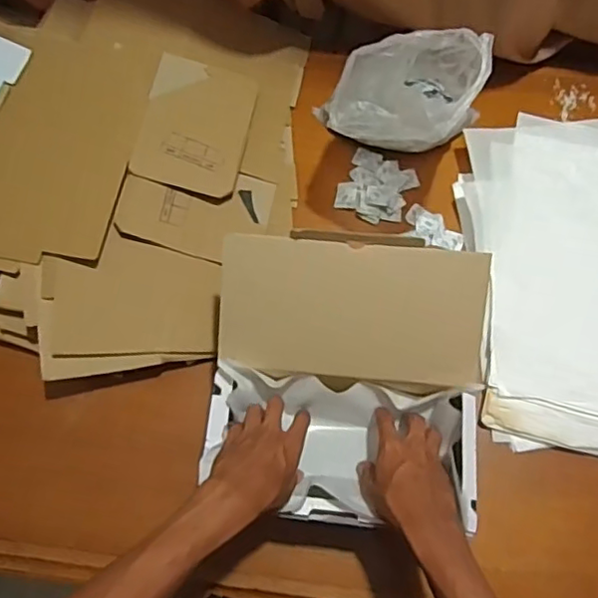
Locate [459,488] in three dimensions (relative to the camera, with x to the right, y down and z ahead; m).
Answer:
(0.158, 0.186, 0.586)

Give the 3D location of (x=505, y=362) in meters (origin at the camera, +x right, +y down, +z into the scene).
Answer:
(0.251, 0.077, 0.725)

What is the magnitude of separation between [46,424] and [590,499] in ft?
2.131

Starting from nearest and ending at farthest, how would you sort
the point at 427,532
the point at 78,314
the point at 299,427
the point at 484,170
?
the point at 427,532
the point at 299,427
the point at 78,314
the point at 484,170

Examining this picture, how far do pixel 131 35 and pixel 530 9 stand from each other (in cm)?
51.3

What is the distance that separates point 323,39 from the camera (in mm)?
930

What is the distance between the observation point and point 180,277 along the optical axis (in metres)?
0.734

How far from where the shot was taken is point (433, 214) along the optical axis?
0.809 metres

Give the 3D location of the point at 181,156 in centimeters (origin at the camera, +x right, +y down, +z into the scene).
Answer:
(-15.1, -18.3, 77.0)

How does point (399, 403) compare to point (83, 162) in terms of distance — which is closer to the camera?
point (399, 403)

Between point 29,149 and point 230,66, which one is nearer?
point 29,149

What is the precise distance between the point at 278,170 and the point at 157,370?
1.033ft

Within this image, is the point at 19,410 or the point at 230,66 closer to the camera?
the point at 19,410

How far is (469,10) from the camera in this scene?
2.440ft

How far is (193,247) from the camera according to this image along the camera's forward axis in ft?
2.470

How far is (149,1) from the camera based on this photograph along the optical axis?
834 mm

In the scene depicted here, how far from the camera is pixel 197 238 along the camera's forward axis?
755mm

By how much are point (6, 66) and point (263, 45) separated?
1.142 ft

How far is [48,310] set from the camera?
0.707 meters

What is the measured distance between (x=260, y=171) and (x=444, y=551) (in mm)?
526

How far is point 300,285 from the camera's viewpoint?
64.1cm

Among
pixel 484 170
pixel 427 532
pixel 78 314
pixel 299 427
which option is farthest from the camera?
pixel 484 170

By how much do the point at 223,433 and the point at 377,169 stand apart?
42.3cm
